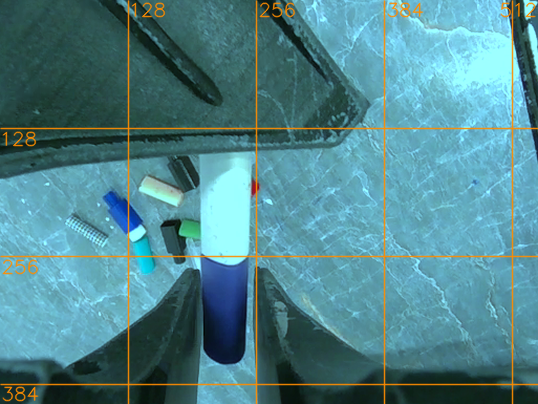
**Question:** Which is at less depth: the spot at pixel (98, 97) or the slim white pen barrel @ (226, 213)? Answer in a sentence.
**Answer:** Of the spot at pixel (98, 97) and the slim white pen barrel @ (226, 213), the lower depth value goes to the spot at pixel (98, 97).

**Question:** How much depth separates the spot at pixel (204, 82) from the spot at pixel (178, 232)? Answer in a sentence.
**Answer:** The camera's distance to the spot at pixel (178, 232) is greater than its distance to the spot at pixel (204, 82) by 240 mm.

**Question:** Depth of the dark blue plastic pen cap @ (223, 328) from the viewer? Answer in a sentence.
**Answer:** The photo places the dark blue plastic pen cap @ (223, 328) at a depth of 117 mm.

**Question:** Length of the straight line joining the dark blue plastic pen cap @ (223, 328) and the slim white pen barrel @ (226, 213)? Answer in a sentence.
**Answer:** The 3D distance between the dark blue plastic pen cap @ (223, 328) and the slim white pen barrel @ (226, 213) comes to 32 mm.

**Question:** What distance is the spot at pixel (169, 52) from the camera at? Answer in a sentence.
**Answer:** Measured from the camera, the spot at pixel (169, 52) is 83 mm away.

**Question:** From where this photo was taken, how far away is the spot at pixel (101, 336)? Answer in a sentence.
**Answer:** In this image, the depth of the spot at pixel (101, 336) is roughly 408 mm.

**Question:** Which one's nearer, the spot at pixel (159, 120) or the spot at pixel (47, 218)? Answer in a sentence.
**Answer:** Of the spot at pixel (159, 120) and the spot at pixel (47, 218), the camera is closer to the spot at pixel (159, 120).

